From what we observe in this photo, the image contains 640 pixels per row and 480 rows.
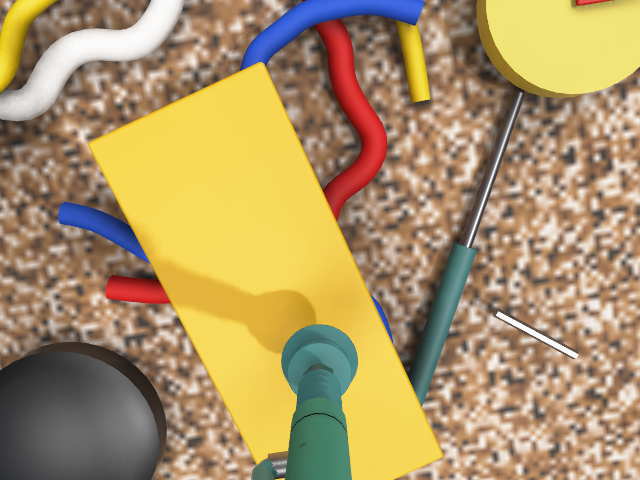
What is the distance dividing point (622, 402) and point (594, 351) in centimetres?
4.3

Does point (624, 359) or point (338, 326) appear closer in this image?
point (338, 326)

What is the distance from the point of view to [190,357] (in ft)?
1.167

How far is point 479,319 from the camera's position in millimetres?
352

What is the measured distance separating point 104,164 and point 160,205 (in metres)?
0.031

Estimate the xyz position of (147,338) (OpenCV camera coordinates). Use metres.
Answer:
(-0.116, 0.066, 0.354)

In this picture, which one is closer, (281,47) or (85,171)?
(281,47)

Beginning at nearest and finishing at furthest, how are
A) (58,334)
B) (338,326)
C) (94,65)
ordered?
1. (338,326)
2. (94,65)
3. (58,334)

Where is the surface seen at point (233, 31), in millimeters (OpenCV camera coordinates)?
(-54, -129, 325)

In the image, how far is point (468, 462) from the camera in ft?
1.204

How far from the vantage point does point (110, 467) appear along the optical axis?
339mm

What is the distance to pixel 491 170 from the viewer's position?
327 mm

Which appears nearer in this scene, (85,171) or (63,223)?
(63,223)

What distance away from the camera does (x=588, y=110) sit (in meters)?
0.333

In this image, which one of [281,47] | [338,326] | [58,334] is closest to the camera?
[338,326]

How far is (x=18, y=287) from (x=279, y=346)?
0.201 meters

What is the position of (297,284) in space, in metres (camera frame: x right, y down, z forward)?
(-0.011, 0.022, 0.257)

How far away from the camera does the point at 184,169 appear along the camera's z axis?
0.246 m

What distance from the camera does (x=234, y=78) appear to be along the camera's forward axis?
9.50 inches

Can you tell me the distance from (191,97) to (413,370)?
8.54 inches

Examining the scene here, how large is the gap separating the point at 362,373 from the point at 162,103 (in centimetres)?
20.6

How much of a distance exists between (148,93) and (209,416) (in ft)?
0.716

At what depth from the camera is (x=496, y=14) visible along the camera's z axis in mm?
293
